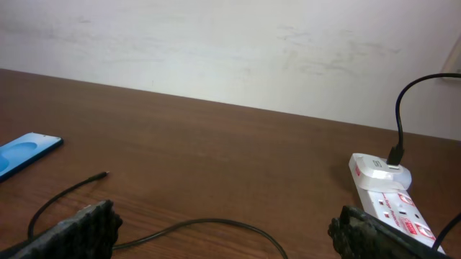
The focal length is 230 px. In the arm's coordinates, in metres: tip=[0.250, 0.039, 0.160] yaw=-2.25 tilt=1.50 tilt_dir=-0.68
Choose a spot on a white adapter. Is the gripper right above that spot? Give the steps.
White adapter: pixel (382, 180)
Going straight down, the gripper lands: below the picture
Gap right in the picture ≈ 0.226 m
Gap up in the picture ≈ 0.189 m
Picture right, in the arm's axes = (cos(yaw), sin(yaw)) = (cos(-2.25), sin(-2.25)) = (-0.628, -0.778)
Picture up, in the arm's axes = (-sin(yaw), cos(yaw)) = (0.778, -0.628)
Move = gap right × picture right + gap up × picture up = 0.226 × (-0.628, -0.778) + 0.189 × (0.778, -0.628) = (0.005, -0.295) m
New position = tip + move = (0.250, 0.039) + (0.005, -0.295) = (0.255, -0.256) m
Length of the move = √(0.005² + (-0.295)²) = 0.295 m
Lined up (within 0.02 m)? 0.295 ≥ 0.02, so no
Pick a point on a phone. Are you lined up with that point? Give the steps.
Phone: pixel (21, 152)
Going straight down, the gripper lands: below the picture
Gap right in the picture ≈ -0.329 m
Gap up in the picture ≈ 0.246 m
Picture right, in the arm's axes = (cos(yaw), sin(yaw)) = (cos(-2.25), sin(-2.25)) = (-0.628, -0.778)
Picture up, in the arm's axes = (-sin(yaw), cos(yaw)) = (0.778, -0.628)
Move = gap right × picture right + gap up × picture up = -0.329 × (-0.628, -0.778) + 0.246 × (0.778, -0.628) = (0.398, 0.101) m
New position = tip + move = (0.250, 0.039) + (0.398, 0.101) = (0.648, 0.140) m
Length of the move = √(0.398² + 0.101²) = 0.411 m
Lined up (within 0.02 m)? 0.411 ≥ 0.02, so no
